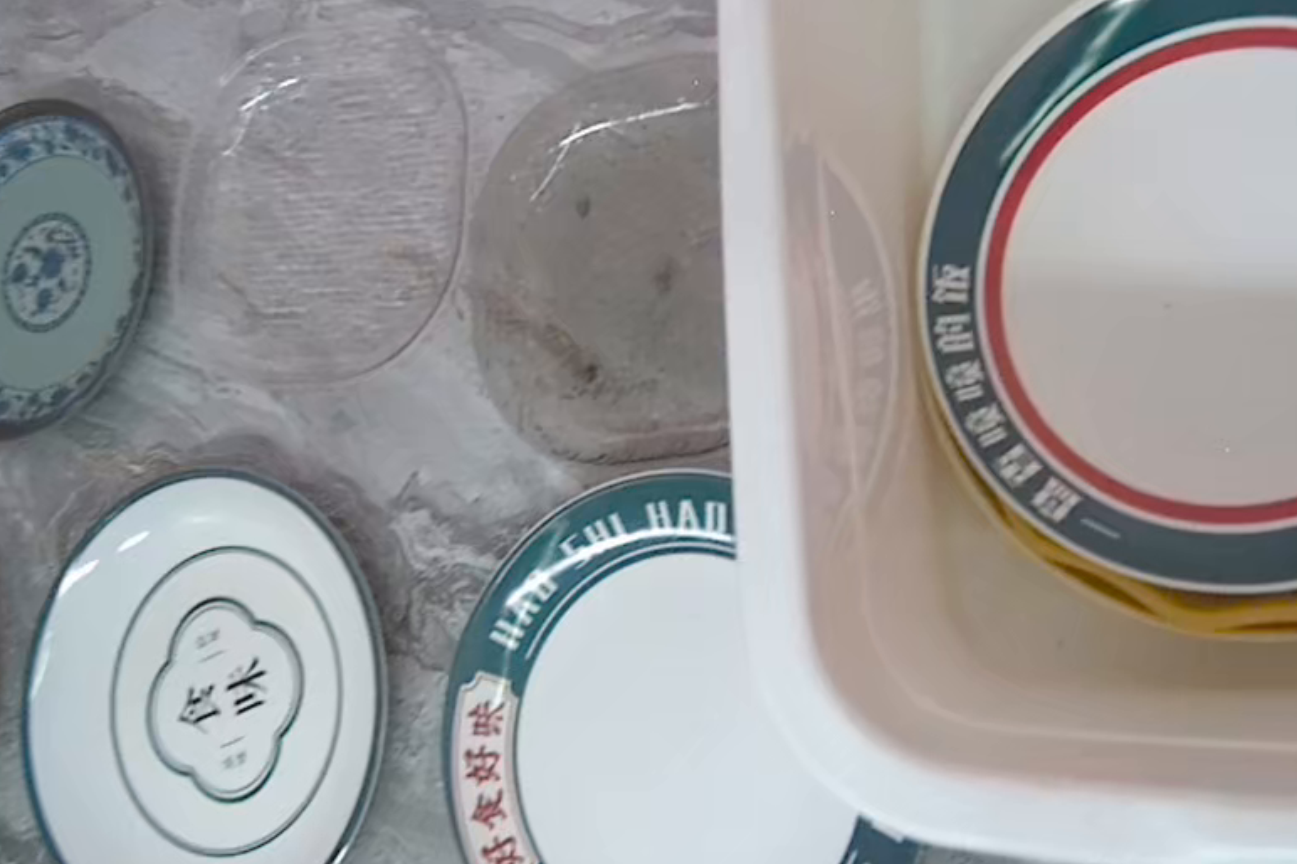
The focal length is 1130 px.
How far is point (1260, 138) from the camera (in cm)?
34.2
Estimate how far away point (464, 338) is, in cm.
46.4
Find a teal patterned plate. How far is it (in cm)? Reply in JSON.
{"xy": [26, 251], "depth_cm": 54.2}
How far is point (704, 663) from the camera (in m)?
0.41
